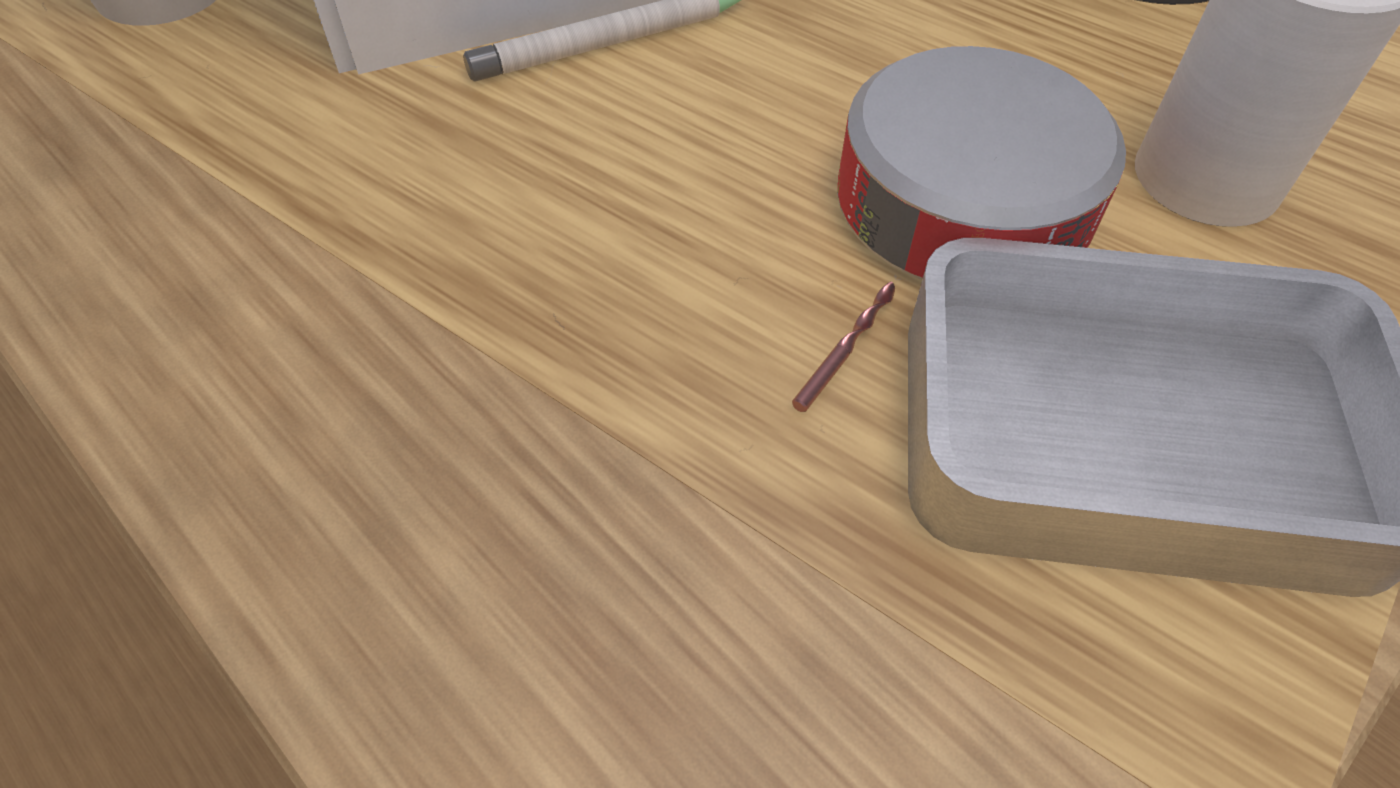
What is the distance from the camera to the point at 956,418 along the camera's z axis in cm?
26.9

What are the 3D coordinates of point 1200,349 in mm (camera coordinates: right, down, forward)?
(148, -13, 284)

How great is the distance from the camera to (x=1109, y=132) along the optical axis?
29.3 cm

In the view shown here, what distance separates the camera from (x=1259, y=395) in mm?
275

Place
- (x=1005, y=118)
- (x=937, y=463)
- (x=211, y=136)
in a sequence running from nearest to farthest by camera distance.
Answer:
(x=937, y=463)
(x=1005, y=118)
(x=211, y=136)

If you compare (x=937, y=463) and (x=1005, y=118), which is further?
(x=1005, y=118)

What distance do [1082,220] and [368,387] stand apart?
0.213 meters

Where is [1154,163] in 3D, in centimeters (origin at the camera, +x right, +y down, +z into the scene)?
(15.1, -7.7, 32.1)

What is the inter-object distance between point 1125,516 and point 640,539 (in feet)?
0.386

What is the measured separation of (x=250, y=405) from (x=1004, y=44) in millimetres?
303

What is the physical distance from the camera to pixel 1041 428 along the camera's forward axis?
0.267 metres

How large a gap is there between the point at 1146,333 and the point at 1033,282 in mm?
39

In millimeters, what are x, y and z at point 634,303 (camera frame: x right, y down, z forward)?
(-20, -28, 297)

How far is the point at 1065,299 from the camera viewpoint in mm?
286

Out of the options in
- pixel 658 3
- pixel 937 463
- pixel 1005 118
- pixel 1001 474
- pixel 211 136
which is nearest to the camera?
pixel 937 463

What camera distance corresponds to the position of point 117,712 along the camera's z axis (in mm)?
1138

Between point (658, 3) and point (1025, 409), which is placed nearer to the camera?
point (1025, 409)

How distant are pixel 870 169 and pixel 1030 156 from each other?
4.7 centimetres

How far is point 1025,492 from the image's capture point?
228 mm

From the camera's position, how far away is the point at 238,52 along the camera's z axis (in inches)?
14.60

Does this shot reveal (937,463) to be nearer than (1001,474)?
Yes

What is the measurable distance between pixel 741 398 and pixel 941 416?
6.0 centimetres

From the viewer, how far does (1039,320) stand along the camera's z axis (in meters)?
0.291
